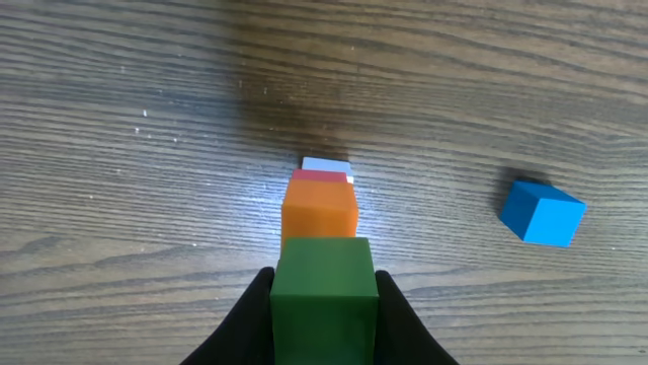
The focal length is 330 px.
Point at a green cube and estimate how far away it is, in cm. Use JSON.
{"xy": [325, 290], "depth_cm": 8.2}
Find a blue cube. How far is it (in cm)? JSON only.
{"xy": [543, 213], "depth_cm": 16.9}
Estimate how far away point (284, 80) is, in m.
0.17
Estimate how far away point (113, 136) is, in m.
0.18
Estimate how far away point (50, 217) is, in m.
0.20
